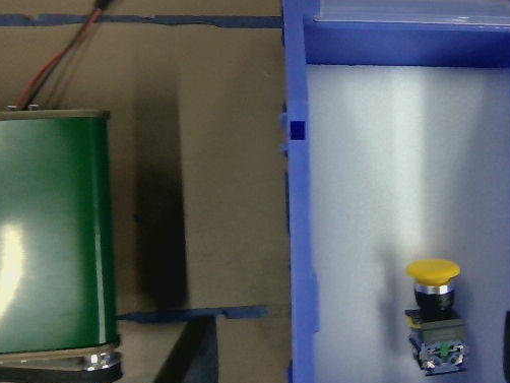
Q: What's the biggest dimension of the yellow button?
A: 3.7cm end to end.
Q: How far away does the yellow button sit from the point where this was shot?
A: 34.3cm or so.
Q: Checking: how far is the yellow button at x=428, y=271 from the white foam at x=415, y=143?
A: I get 9.8cm.
